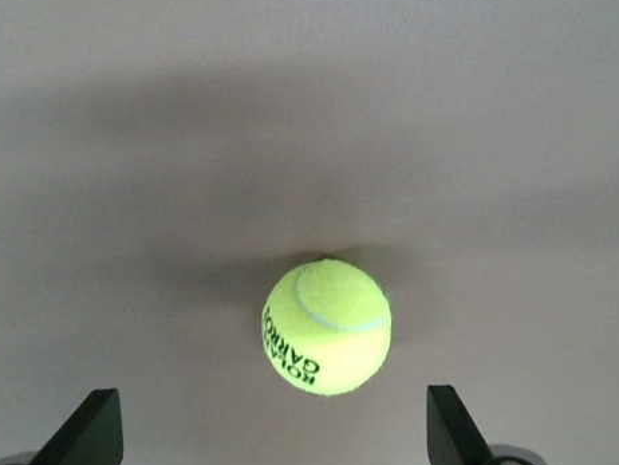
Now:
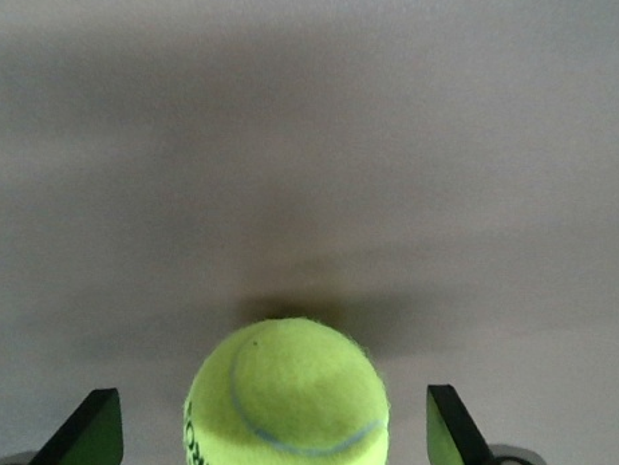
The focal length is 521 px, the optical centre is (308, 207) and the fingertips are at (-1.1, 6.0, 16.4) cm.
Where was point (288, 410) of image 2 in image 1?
[331, 305]
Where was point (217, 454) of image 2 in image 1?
[288, 331]
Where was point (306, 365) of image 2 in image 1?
[341, 283]
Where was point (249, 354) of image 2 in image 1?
[306, 276]
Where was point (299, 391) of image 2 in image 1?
[337, 297]
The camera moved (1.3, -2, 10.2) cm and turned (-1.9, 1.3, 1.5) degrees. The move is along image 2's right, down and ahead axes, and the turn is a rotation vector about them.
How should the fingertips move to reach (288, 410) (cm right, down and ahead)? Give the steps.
Match in image 1: (331, 305)
Lens distortion: small
With the camera's turn undone = (331, 305) rotated by (1.9, -1.3, -1.5) degrees = (321, 287)
Shift in y = 287 - 410 = -123 px
Pixels from centre = 287 - 207 = 80 px
Depth = (focal length * move down - pixels from centre * move ahead) / shift = (521 * (-2) - 80 * 10.2) / (-123) = (-1042 - 816) / (-123) = -1858 / (-123) = 15.1 cm
Right of the camera = (x - centre x) * depth / focal length = (288 - 308) * 15.1 / 521 = -0.6 cm
Down from the camera = (y - centre y) * depth / focal length = (410 - 207) * 15.1 / 521 = 5.9 cm
Offset = (right, down, depth) - fingertips = (-0.6, 5.9, 15.1) - (-1.1, 6.0, 16.4) = (0.5, -0.1, -1.3) cm
Would closing now pinch that exact spot? yes
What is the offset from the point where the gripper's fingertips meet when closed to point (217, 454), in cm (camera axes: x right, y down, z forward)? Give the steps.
Match in image 1: (288, 331)
Lens distortion: small
With the camera's turn undone = (288, 331) rotated by (1.9, -1.3, -1.5) degrees = (279, 314)
Shift in y = 314 - 454 = -140 px
Pixels from centre = 314 - 207 = 107 px
Depth = (focal length * move down - pixels from centre * move ahead) / shift = (521 * (-2) - 107 * 10.2) / (-140) = (-1042 - 1091.4) / (-140) = -2133.4 / (-140) = 15.2 cm
Right of the camera = (x - centre x) * depth / focal length = (217 - 308) * 15.2 / 521 = -2.7 cm
Down from the camera = (y - centre y) * depth / focal length = (454 - 207) * 15.2 / 521 = 7.2 cm
Offset = (right, down, depth) - fingertips = (-2.7, 7.2, 15.2) - (-1.1, 6.0, 16.4) = (-1.6, 1.2, -1.2) cm
Would closing now pinch that exact spot? maybe
